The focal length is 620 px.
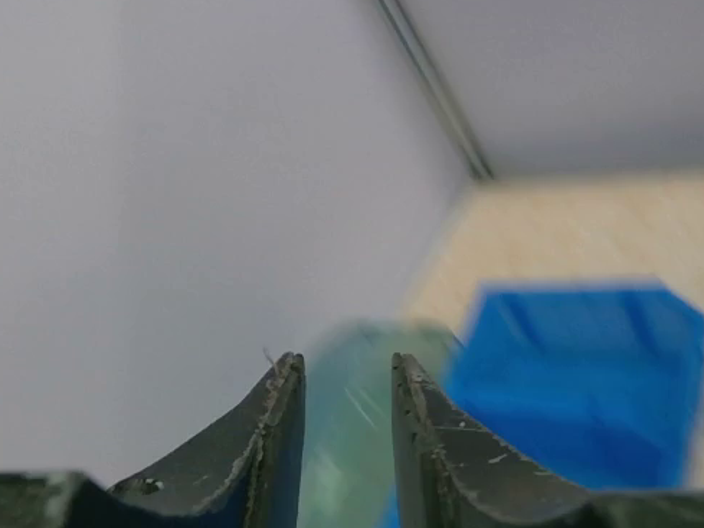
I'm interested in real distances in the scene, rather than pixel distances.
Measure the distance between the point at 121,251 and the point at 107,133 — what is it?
0.131 meters

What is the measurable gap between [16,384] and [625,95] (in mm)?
860

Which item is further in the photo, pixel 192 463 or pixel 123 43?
pixel 123 43

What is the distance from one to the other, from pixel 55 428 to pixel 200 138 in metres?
0.371

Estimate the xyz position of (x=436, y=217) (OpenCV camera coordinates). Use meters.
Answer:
(0.145, -0.078, 1.072)

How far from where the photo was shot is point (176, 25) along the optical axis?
2.439ft

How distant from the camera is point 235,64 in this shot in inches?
31.39

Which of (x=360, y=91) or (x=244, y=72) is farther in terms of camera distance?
(x=360, y=91)

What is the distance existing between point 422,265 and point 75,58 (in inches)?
23.78

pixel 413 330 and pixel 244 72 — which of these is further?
pixel 413 330

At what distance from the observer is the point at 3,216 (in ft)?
2.030

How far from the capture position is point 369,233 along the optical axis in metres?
0.960

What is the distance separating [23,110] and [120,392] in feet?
1.040

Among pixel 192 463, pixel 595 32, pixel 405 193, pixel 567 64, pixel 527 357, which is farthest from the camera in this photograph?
pixel 405 193

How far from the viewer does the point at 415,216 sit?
103.3 centimetres

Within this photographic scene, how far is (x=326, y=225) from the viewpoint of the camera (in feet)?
2.959

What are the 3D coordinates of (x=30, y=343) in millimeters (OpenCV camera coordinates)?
(-332, 82, 635)

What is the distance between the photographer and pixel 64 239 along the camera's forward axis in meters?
0.659

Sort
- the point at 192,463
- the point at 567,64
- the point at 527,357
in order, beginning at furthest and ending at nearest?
the point at 567,64, the point at 527,357, the point at 192,463

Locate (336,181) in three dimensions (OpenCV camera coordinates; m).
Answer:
(-0.024, -0.119, 0.916)

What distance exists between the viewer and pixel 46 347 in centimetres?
64.6

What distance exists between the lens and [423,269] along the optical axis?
105.0 centimetres

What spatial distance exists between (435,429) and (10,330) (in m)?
0.639
